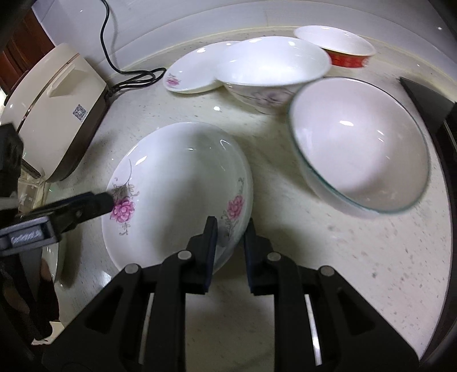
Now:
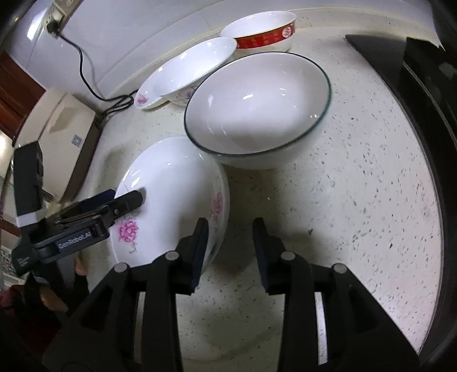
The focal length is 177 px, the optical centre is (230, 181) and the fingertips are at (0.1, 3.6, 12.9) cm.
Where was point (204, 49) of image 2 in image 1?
[283, 47]
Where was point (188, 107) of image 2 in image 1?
[293, 112]
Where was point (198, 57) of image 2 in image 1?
[274, 53]
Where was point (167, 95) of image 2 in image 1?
[241, 87]
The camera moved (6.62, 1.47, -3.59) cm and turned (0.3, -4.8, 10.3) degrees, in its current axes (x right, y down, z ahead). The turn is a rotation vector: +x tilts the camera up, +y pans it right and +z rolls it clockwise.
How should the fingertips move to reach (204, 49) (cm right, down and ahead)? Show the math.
Same point in image 1: (283, 47)
Lens distortion: too large to triangulate
Depth by eye ≈ 16.4 cm
Right of the camera ≈ -3.0 cm
Down from the camera ≈ -15.5 cm
From the fingertips = (right, down, depth) - fingertips = (-3.0, -15.5, 16.4) - (0.1, 3.6, 12.9) = (-3.1, -19.1, 3.5) cm
If I closed now, would that point be between the fingertips? no
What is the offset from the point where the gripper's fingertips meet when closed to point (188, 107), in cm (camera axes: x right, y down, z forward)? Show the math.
Same point in image 1: (293, 112)
Lens distortion: large, but it mostly cancels out here
With the camera's turn undone = (293, 112) rotated by (-0.3, 4.8, -10.3) degrees = (296, 99)
Shift in x = 296 - 188 = 108 px
Pixels from centre = 296 - 230 = 66 px
Depth = (focal length · move right - pixels from centre · move ahead) / shift = (177 · 6.62 - 66 · (-3.59)) / 108 = (1171.74 - (-236.94)) / 108 = 1408.68 / 108 = 13.0 cm
Right of the camera ≈ -3.3 cm
Down from the camera ≈ -6.0 cm
From the fingertips = (right, down, depth) - fingertips = (-3.3, -6.0, 13.0) - (0.1, 3.6, 12.9) = (-3.4, -9.6, 0.1) cm
If I closed now, would that point be between the fingertips? no
